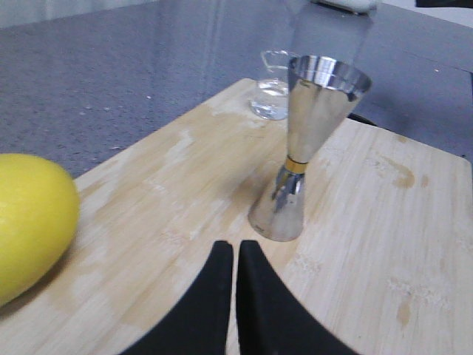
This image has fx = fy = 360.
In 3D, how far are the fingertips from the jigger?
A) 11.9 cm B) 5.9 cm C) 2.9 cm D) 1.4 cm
A) 11.9 cm
